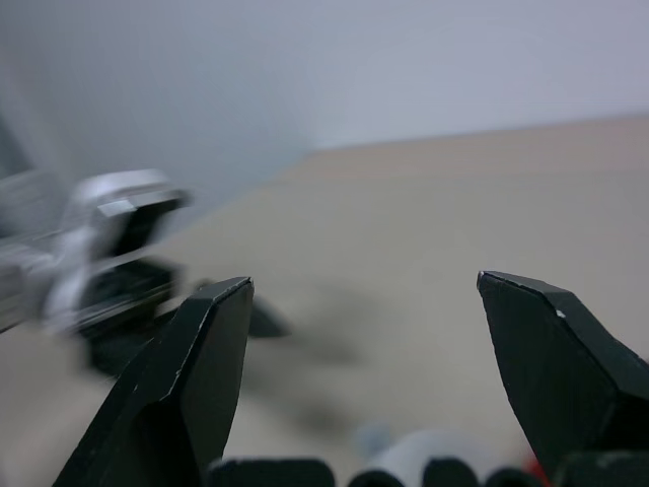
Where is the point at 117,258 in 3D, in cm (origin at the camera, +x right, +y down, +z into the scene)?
(-11.5, 0.9, 22.7)

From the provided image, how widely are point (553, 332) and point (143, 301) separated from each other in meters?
0.212

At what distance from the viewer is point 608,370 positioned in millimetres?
61

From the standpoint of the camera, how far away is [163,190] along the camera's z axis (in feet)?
0.709

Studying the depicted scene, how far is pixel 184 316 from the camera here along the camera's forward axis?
7.4cm

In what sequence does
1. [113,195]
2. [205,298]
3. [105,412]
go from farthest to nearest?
1. [113,195]
2. [205,298]
3. [105,412]

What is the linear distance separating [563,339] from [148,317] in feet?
0.711

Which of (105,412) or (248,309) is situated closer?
(105,412)

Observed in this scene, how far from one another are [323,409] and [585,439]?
0.682 ft

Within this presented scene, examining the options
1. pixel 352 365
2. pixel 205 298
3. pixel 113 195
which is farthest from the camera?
pixel 352 365

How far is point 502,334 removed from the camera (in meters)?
0.091

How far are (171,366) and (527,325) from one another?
0.223 ft

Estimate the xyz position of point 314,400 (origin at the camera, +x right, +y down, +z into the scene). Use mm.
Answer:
(-3, 104, 264)

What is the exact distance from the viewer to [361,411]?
24.6cm

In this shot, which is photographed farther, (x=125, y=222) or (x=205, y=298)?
(x=125, y=222)

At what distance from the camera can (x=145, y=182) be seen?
21.3 centimetres

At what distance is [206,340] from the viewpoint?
0.070m

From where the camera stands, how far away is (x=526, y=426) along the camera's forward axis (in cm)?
8.1

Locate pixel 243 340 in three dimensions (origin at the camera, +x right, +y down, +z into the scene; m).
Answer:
(-0.018, 0.023, 0.094)

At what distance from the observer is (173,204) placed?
220 millimetres

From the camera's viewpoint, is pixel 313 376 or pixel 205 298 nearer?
pixel 205 298
